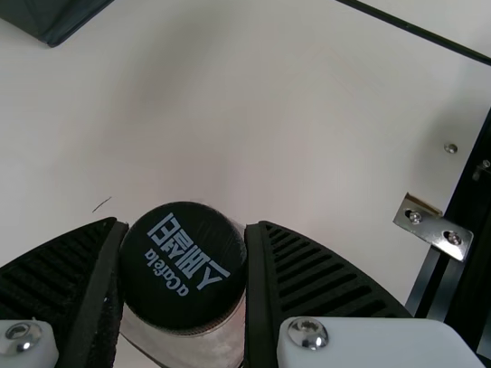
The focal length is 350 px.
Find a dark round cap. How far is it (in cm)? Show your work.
Pixel: (182, 255)
Edges: (183, 202), (183, 330)
Size in pixels = 330 - 202 = 128 px
Actual size ~ 3.9 cm
Distance from the camera = focal length * actual size / size in pixels = 350 * 3.9 / 128 = 10.7 cm
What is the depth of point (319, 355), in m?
0.063
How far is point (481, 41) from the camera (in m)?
0.443
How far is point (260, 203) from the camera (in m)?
0.343
